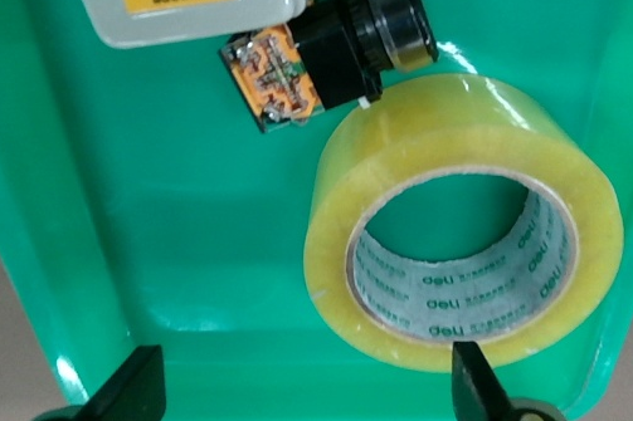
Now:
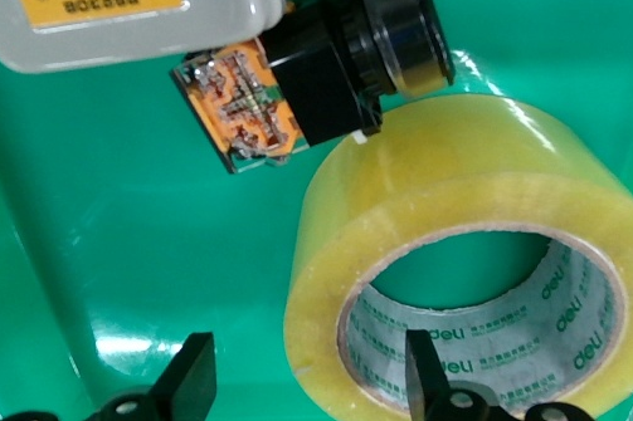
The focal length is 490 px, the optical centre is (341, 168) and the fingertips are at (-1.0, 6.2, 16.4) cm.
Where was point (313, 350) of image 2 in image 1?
[326, 276]
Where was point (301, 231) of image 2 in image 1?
[318, 185]
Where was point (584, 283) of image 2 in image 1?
[549, 228]
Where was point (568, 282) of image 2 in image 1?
[538, 230]
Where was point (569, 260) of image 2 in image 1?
[539, 213]
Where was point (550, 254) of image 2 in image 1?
[526, 211]
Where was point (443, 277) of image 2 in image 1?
[436, 232]
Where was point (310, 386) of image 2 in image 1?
[324, 309]
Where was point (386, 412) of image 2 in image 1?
[386, 334]
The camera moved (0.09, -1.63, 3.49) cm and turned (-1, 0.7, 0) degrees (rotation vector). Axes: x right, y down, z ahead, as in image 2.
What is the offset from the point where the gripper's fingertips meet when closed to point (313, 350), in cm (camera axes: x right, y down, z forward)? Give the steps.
Match in image 1: (326, 276)
Lens distortion: small
With the camera's turn undone = (326, 276) rotated by (1, -0.7, 0) degrees = (320, 267)
Shift in y = 267 - 350 = -83 px
Pixels from centre = 267 - 168 = 99 px
Depth = (focal length × move down - pixels from centre × move ahead) / shift = (490 × (-1.63) - 99 × 3.49) / (-83) = (-798.7 - 345.51) / (-83) = -1144.21 / (-83) = 13.8 cm
Right of the camera = (x - centre x) × depth / focal length = (313 - 341) × 13.8 / 490 = -0.8 cm
Down from the camera = (y - centre y) × depth / focal length = (350 - 168) × 13.8 / 490 = 5.1 cm
Offset = (right, down, depth) - fingertips = (-0.8, 5.1, 13.8) - (-1.0, 6.2, 16.4) = (0.2, -1.1, -2.6) cm
Would closing now pinch that exact spot? maybe
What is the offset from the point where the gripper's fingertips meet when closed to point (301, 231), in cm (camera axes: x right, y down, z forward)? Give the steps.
Match in image 1: (318, 185)
Lens distortion: small
With the camera's turn undone = (318, 185) rotated by (1, -0.7, 0) degrees = (312, 176)
Shift in y = 176 - 231 = -55 px
Pixels from centre = 176 - 168 = 8 px
Depth = (focal length × move down - pixels from centre × move ahead) / shift = (490 × (-1.63) - 8 × 3.49) / (-55) = (-798.7 - 27.92) / (-55) = -826.62 / (-55) = 15.0 cm
Right of the camera = (x - centre x) × depth / focal length = (301 - 341) × 15.0 / 490 = -1.2 cm
Down from the camera = (y - centre y) × depth / focal length = (231 - 168) × 15.0 / 490 = 1.9 cm
Offset = (right, down, depth) - fingertips = (-1.2, 1.9, 15.0) - (-1.0, 6.2, 16.4) = (-0.2, -4.3, -1.4) cm
Would closing now pinch that exact spot? no
